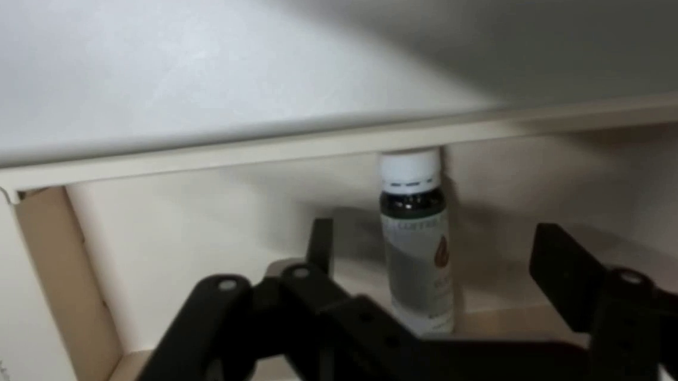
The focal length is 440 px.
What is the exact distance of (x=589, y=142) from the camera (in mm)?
160

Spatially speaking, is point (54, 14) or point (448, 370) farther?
point (54, 14)

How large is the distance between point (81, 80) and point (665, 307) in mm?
195

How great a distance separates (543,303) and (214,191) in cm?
14.2

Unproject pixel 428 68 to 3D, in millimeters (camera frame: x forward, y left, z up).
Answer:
(156, -32, 44)

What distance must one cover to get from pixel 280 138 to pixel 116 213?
0.234 ft

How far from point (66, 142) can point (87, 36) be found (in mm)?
40

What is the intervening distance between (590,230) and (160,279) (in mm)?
174

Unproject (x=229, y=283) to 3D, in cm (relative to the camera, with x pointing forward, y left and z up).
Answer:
(11.2, 2.8, -2.4)

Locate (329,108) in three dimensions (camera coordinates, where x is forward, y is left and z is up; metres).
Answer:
(0.161, 0.003, 0.030)

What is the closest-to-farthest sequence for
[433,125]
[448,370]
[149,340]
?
[448,370], [433,125], [149,340]

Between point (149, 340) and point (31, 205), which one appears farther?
point (149, 340)

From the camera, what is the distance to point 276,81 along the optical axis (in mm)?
159

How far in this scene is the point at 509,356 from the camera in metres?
0.090

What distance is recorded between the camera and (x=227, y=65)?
0.157m

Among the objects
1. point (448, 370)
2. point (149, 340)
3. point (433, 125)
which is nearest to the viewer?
point (448, 370)

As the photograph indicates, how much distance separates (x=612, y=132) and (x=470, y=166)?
0.176 ft

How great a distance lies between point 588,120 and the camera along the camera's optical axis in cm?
14.4

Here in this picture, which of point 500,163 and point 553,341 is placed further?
point 500,163

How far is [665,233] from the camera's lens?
171 millimetres

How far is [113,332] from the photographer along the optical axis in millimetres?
187

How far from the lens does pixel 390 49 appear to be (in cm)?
15.5

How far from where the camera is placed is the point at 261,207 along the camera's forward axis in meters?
0.171
